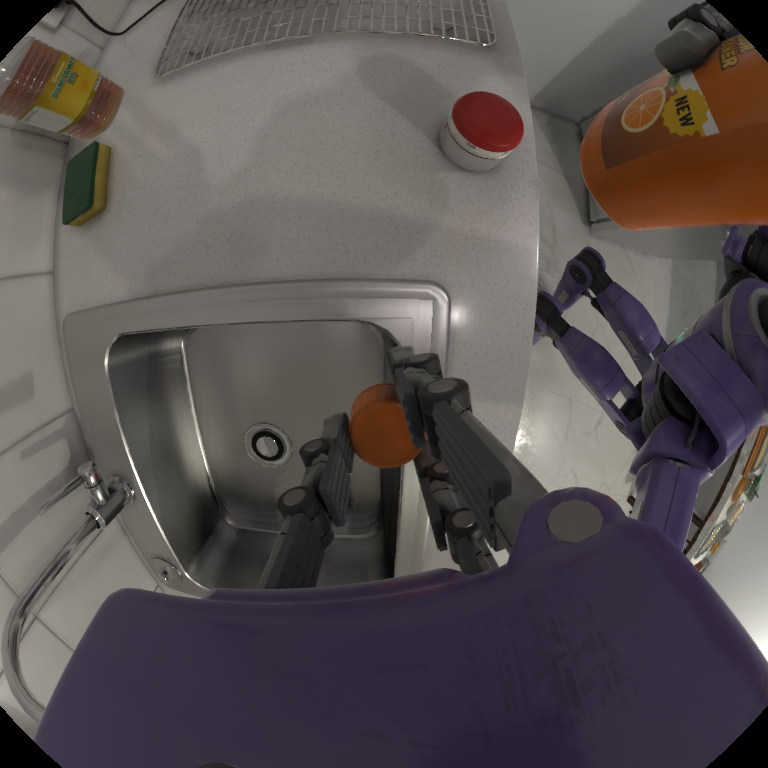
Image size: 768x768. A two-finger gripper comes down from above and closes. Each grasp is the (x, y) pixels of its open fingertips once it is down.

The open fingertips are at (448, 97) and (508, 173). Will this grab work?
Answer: Yes

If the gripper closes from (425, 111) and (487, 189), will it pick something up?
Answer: No

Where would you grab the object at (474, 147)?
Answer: [[438, 107], [518, 160]]

